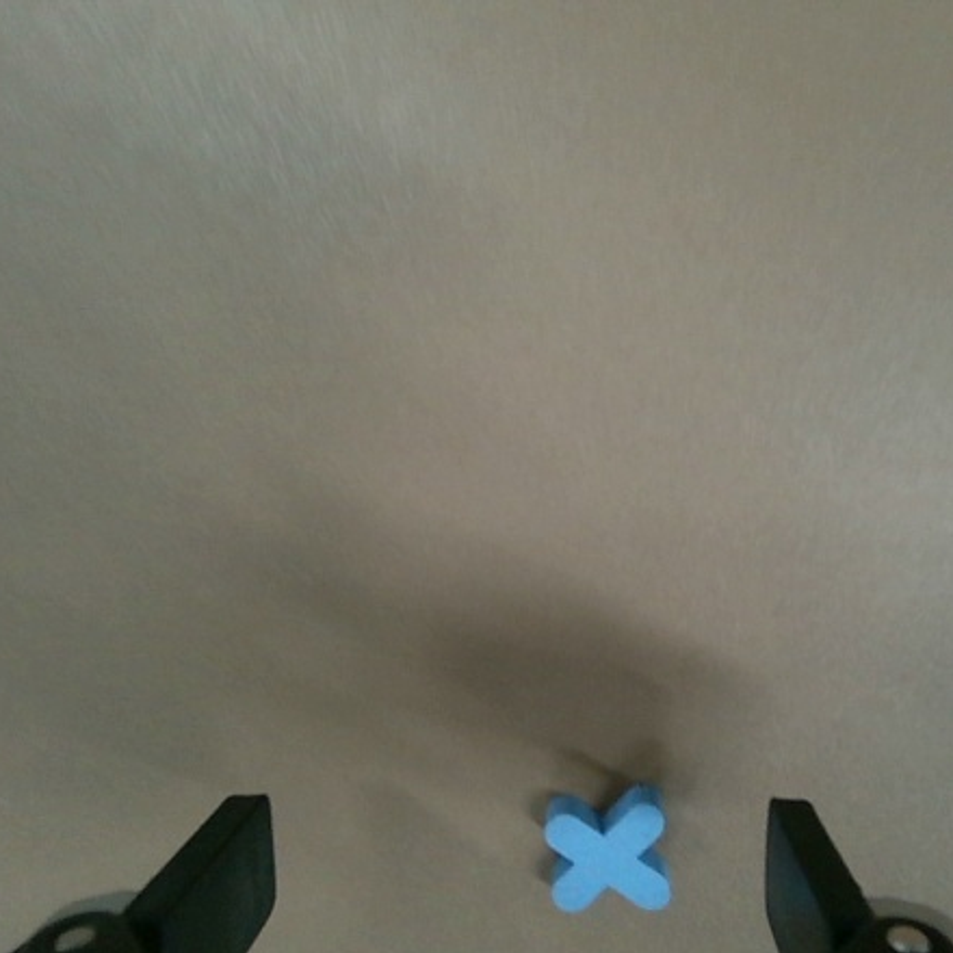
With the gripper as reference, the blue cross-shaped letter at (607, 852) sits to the right.
